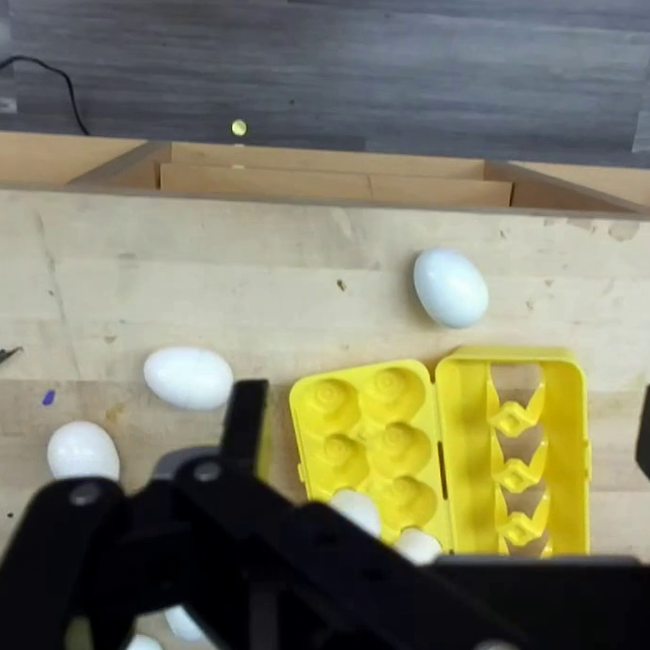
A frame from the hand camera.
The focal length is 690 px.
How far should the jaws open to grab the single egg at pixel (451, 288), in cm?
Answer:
That'd be about 4.6 centimeters.
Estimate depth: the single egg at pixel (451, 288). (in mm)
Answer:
475 millimeters.
